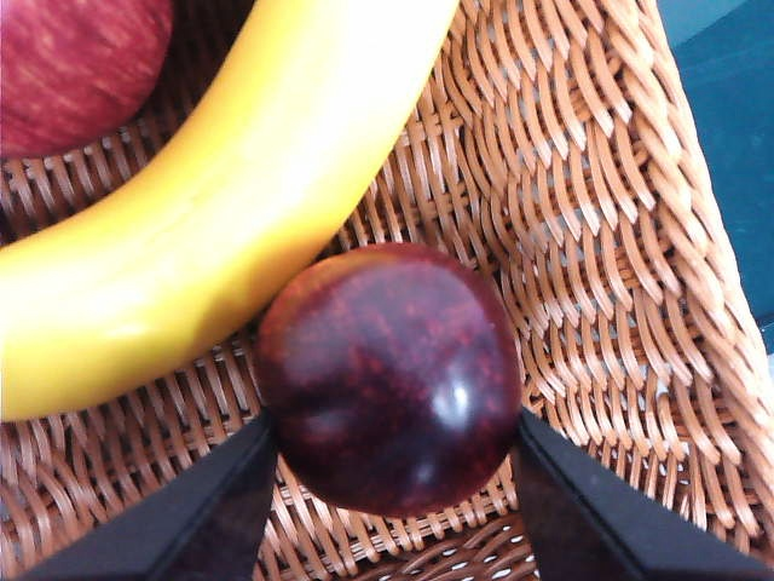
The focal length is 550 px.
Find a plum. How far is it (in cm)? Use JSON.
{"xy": [387, 377], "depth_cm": 10.0}
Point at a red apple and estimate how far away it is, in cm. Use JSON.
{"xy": [73, 62], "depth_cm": 10.5}
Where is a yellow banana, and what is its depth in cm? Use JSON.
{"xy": [219, 231], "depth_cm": 11.4}
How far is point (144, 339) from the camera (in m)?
0.114
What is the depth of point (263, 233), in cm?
11.6
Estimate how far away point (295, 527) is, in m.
0.159
